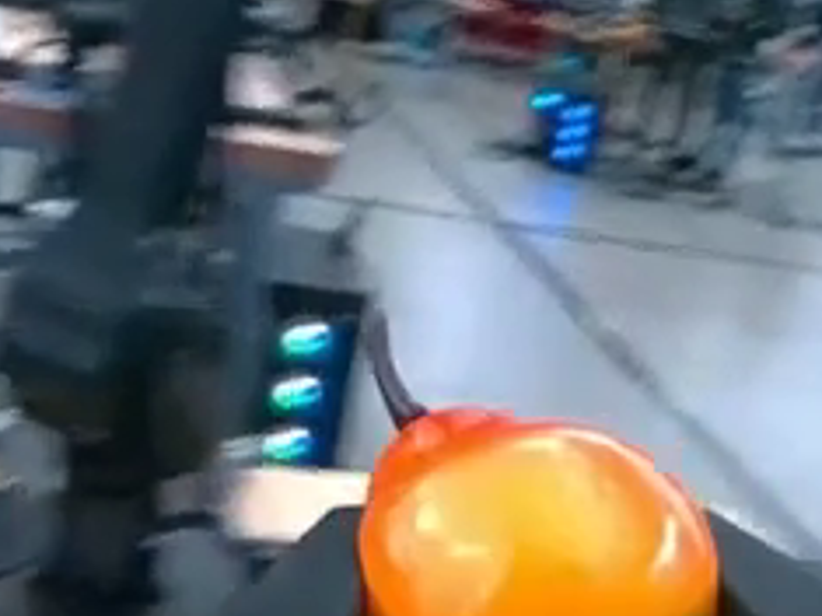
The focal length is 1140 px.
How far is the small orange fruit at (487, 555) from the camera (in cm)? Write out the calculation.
Actual span ≈ 2.9 cm
Endpoints: (357, 551), (717, 564)
Apparent span = √((717 − 357)² + (564 − 551)²) = 360 px
Depth = focal length × actual span ÷ apparent span = 1140 × 2.9 ÷ 360 = 9.2 cm
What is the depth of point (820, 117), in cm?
570.6
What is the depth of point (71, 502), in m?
0.487
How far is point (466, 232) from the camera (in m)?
4.820
